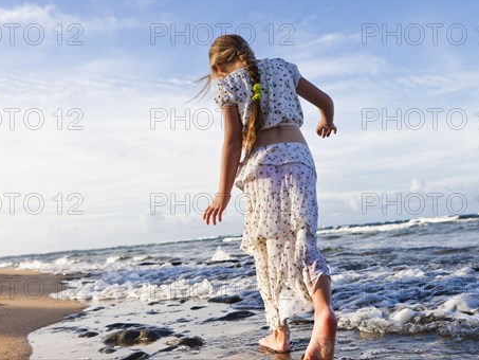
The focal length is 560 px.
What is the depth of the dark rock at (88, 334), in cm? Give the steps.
Opposite edges: (78, 334), (98, 334)
Real span ≈ 17.5 cm
Span in pixels = 98 - 78 = 20 px
Distance from the camera = focal length · real span / span in pixels = 560 · 17.5 / 20 = 490.0 cm
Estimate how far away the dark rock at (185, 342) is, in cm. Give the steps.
Opposite edges: (166, 343), (204, 341)
Real span ≈ 28.5 cm
Span in pixels = √((204 - 166)² + (343 - 341)²) = 38 px
Distance from the camera = focal length · real span / span in pixels = 560 · 28.5 / 38 = 420.0 cm
